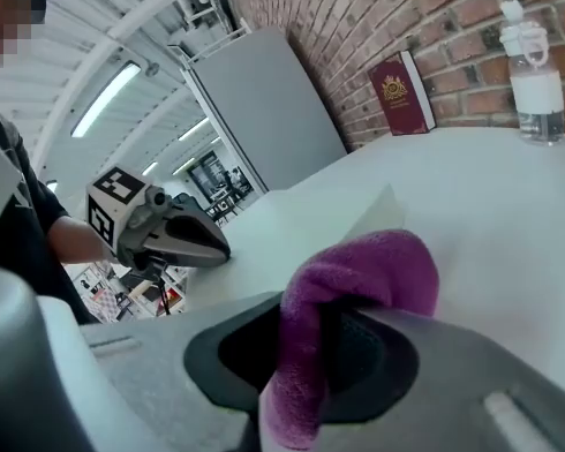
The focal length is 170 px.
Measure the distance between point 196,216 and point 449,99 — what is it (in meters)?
0.57

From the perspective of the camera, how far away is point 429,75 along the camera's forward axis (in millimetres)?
230

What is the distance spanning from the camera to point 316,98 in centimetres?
74.3

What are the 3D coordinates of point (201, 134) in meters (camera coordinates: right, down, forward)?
(-2.013, -2.141, 3.730)

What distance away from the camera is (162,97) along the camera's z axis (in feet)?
7.63

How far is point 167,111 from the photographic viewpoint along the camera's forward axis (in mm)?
2539

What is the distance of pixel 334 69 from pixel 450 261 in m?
0.85

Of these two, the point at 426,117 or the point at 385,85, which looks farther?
the point at 385,85

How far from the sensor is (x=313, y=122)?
2.613 feet

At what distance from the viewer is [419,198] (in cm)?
18.6

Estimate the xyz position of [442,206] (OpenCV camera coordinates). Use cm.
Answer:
(18.3, -1.8, 15.1)

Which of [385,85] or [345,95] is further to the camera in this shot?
[345,95]

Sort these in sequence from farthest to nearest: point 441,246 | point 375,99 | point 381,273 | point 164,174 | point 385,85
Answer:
point 164,174, point 375,99, point 385,85, point 441,246, point 381,273

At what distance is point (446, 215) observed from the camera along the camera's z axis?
0.14 m

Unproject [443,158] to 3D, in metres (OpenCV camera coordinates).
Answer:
(0.273, -0.110, 0.210)

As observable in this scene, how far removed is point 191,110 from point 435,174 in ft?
15.28

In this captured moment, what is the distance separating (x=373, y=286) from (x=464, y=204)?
169 mm

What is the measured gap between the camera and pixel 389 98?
1.186 feet

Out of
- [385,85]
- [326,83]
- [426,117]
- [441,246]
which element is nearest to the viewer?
[441,246]

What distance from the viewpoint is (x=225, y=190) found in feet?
14.41

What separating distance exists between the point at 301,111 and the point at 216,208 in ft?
10.48

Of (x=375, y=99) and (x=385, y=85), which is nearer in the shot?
(x=385, y=85)

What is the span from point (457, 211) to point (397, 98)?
0.41m
